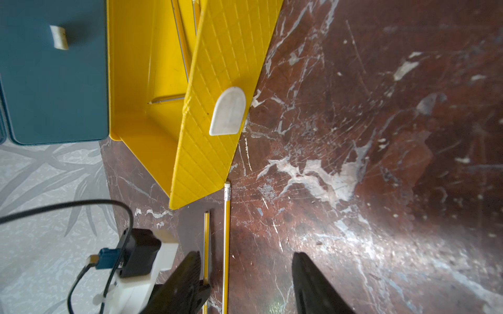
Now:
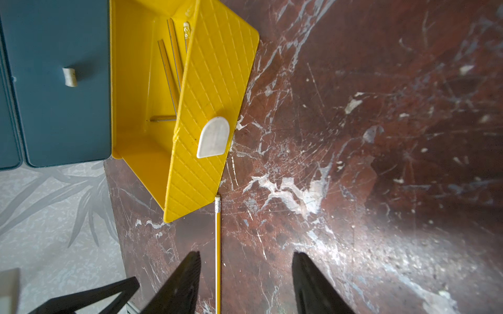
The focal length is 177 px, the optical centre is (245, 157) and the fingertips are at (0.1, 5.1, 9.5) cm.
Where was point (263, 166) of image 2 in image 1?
[284, 147]
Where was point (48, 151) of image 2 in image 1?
[36, 127]
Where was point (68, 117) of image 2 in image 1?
[59, 88]
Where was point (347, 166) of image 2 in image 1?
[392, 144]
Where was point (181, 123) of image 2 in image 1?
[193, 91]
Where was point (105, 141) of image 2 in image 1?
[101, 119]
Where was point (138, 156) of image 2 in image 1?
[138, 139]
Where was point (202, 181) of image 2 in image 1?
[212, 165]
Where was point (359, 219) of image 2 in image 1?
[403, 207]
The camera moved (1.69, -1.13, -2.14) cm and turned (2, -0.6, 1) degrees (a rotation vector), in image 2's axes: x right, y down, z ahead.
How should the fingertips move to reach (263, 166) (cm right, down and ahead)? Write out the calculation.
Same point in image 1: (284, 147)
Lens distortion: small
With the camera's turn undone = (284, 147) rotated by (-2, 0.6, -1) degrees = (286, 152)
Disparity in x = 286 - 263 = 23 px
Pixels from centre = 286 - 245 = 41 px
Depth = (focal length * move right - pixels from centre * move ahead) / disparity = (177 * 1.69 - 41 * (-2.14)) / 23 = (299.13 - (-87.74)) / 23 = 386.87 / 23 = 16.8 cm
Right of the camera ~ 1.7 cm
Down from the camera ~ 0.7 cm
Offset = (right, down, depth) - fingertips = (1.7, 0.7, 16.8) - (0.1, 5.1, 9.5) = (1.6, -4.4, 7.3) cm
Between the fingers? no
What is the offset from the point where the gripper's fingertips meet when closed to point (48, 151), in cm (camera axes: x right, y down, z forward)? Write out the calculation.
Same point in image 1: (36, 127)
Lens distortion: small, but non-square pixels can throw off triangulation
Depth by eye ~ 19.2 cm
Right of the camera = (x - centre x) * depth / focal length = (48 - 245) * 19.2 / 177 = -21.4 cm
Down from the camera = (y - centre y) * depth / focal length = (151 - 157) * 19.2 / 177 = -0.7 cm
Offset = (right, down, depth) - fingertips = (-21.4, -0.7, 19.2) - (0.1, 5.1, 9.5) = (-21.5, -5.8, 9.7) cm
Between the fingers? no
